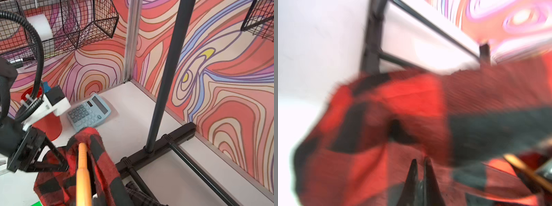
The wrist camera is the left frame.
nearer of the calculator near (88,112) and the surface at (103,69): The calculator near (88,112)
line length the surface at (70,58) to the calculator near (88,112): 21.1 cm
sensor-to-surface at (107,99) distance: 74.1 cm
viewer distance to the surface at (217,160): 61.8 cm
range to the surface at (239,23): 52.3 cm
